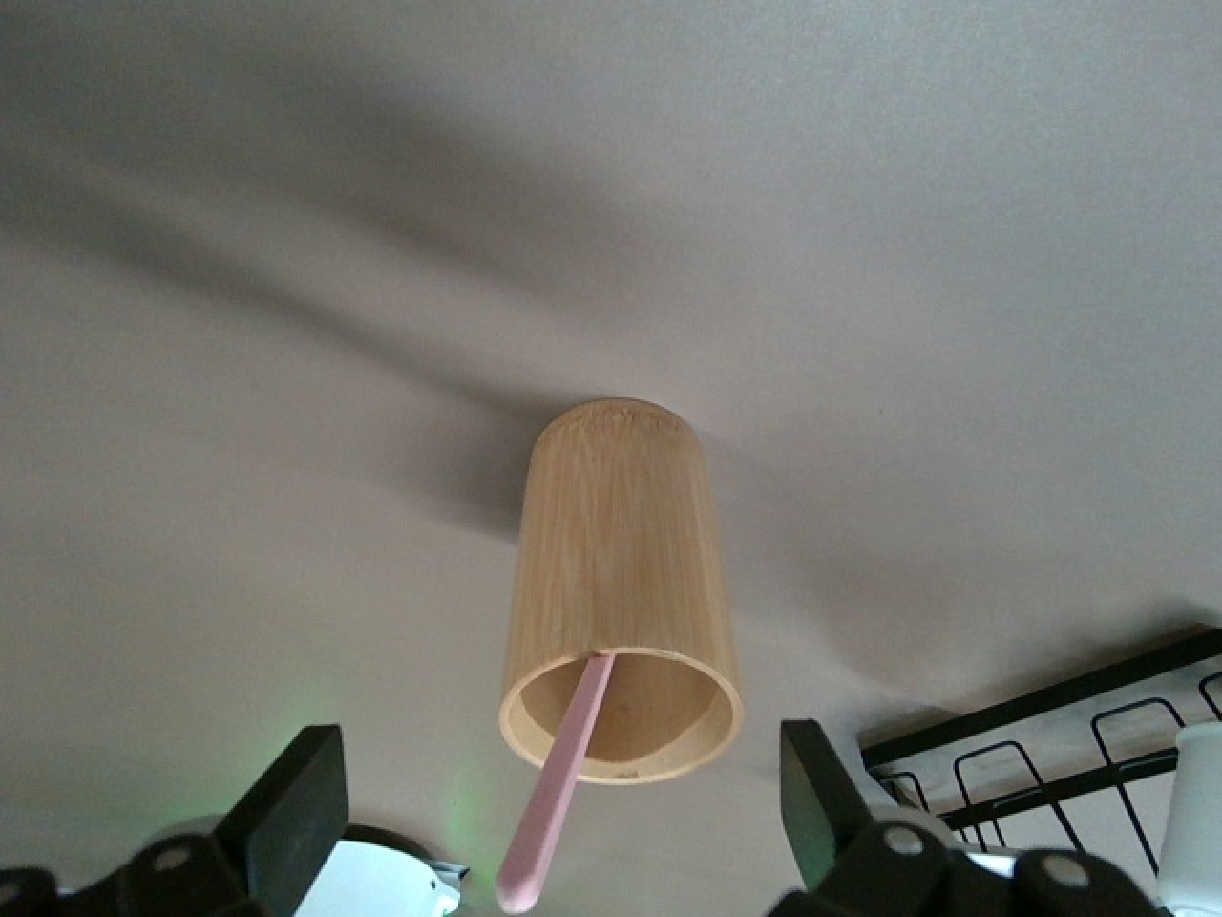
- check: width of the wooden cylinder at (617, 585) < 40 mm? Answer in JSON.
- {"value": false}
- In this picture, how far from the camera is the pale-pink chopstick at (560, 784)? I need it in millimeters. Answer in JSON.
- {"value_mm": 164}
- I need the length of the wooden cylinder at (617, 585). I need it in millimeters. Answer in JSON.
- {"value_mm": 146}
